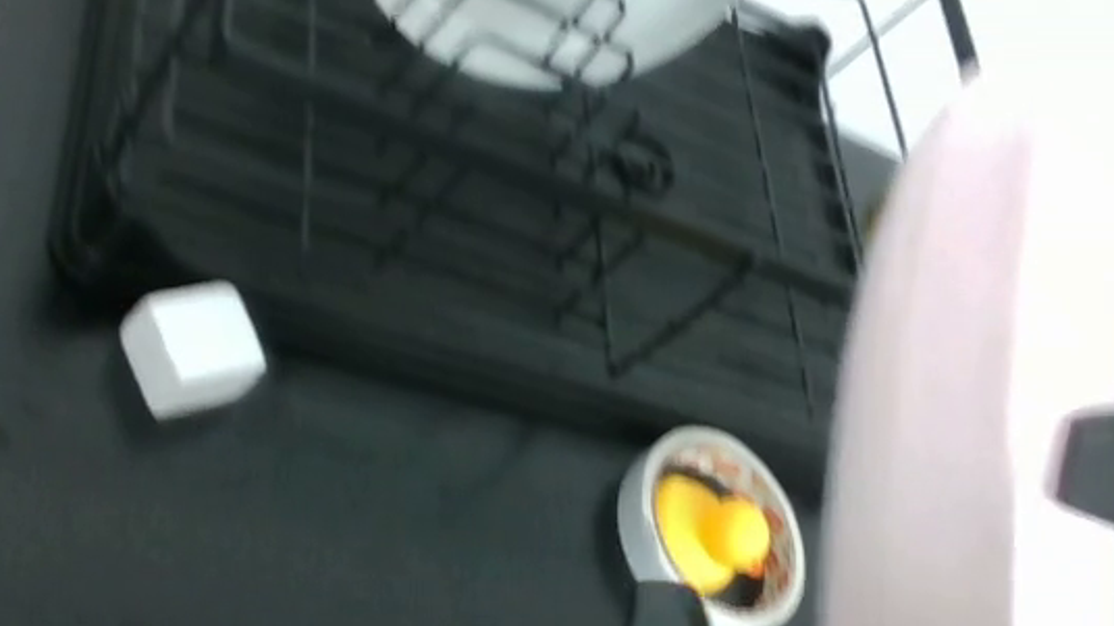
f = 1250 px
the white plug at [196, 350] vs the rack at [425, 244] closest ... the white plug
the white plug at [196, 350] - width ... 0.045m
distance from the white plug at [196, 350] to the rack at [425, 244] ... 0.136m
